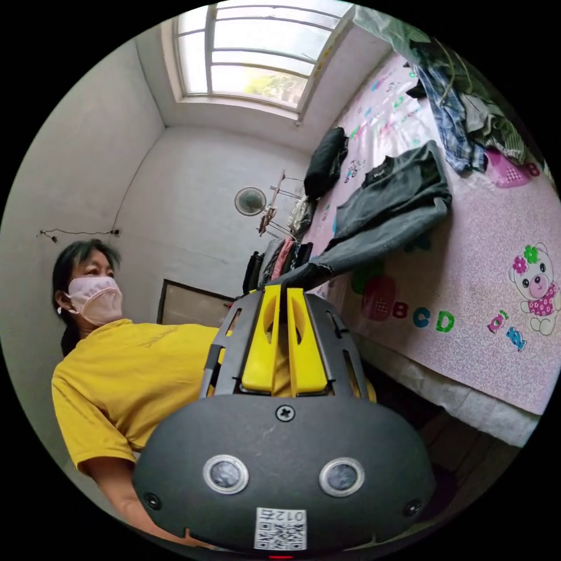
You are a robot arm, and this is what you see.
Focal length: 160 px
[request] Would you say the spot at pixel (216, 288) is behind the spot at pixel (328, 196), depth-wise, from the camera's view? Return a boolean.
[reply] true
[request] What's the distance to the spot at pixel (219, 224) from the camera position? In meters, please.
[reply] ~2.17 m
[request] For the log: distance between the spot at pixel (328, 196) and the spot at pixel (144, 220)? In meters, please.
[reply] ~2.61 m
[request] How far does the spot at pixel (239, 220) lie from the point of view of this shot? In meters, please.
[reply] ~2.23 m
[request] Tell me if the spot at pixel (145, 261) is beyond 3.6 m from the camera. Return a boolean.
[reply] false
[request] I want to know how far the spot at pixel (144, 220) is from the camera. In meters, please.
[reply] ~1.88 m
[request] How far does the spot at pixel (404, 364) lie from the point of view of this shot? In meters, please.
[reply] ~0.31 m
